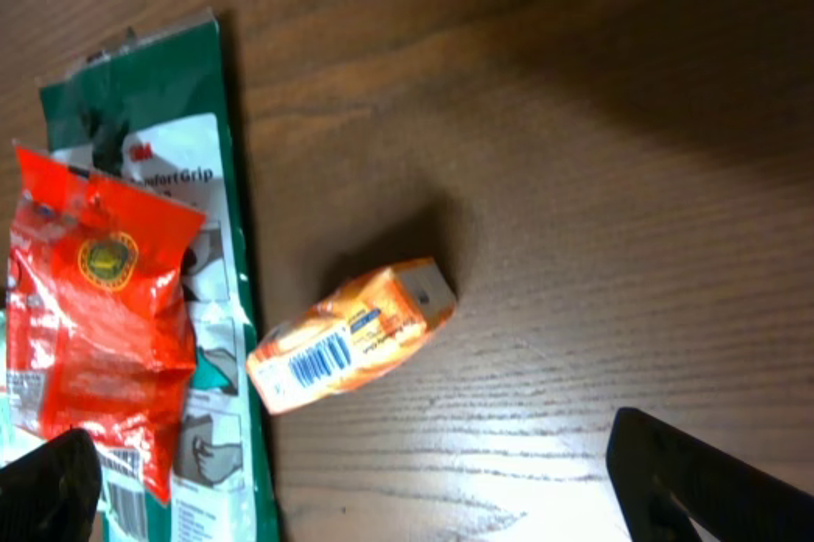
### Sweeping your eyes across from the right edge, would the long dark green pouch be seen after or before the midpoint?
After.

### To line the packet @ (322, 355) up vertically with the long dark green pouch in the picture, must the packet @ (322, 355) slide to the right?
No.

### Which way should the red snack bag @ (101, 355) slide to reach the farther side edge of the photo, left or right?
Right.

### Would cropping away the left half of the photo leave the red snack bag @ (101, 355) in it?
No.

